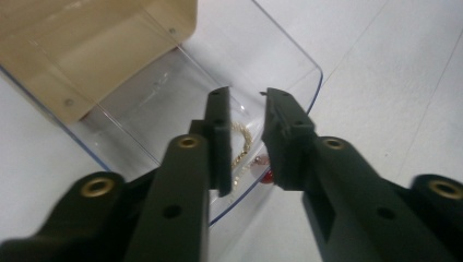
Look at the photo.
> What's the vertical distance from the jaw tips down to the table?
The tips are 7.2 centimetres up.
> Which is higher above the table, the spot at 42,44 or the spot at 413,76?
The spot at 42,44 is higher.
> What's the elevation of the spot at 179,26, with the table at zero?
Its height is 1.9 centimetres.
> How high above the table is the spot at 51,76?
Its height is 1.6 centimetres.
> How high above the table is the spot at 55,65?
It's 1.8 centimetres up.
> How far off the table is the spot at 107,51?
Its height is 1.6 centimetres.
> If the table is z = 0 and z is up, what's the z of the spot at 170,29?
Its height is 1.7 centimetres.
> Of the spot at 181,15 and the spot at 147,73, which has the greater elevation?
It's the spot at 181,15.
